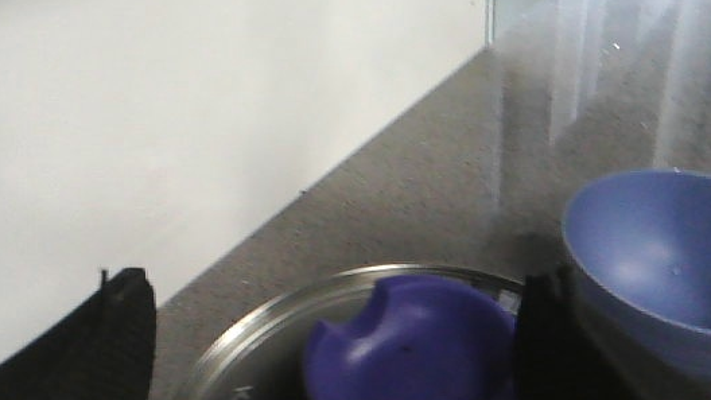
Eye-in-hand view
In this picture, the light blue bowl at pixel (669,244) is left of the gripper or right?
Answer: right
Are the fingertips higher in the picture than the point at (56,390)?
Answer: yes
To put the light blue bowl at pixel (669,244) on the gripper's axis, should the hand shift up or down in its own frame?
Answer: down
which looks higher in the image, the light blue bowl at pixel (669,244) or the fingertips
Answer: the light blue bowl at pixel (669,244)
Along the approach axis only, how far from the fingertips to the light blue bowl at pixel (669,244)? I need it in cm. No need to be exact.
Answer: 29
